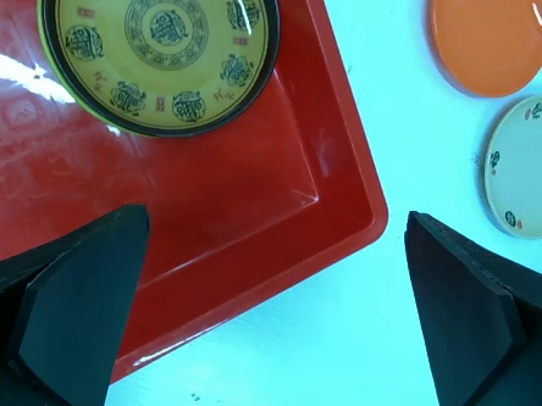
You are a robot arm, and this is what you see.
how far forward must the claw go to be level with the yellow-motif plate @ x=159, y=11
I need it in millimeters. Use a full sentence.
Moving straight along its axis, the tool tip reaches the level of the yellow-motif plate @ x=159, y=11 after 194 mm.

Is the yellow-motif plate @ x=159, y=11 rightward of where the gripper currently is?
no

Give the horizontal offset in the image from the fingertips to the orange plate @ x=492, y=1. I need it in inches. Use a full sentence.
The left/right displacement of the orange plate @ x=492, y=1 relative to the tool tip is 8 in to the right.

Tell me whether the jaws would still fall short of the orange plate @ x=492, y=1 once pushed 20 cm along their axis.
yes

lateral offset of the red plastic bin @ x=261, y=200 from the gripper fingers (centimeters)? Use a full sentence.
The left-right offset of the red plastic bin @ x=261, y=200 with respect to the end effector is 2 cm to the left.

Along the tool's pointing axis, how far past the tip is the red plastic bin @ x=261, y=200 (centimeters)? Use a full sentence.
To be level with the red plastic bin @ x=261, y=200, the gripper must still advance 14 cm.

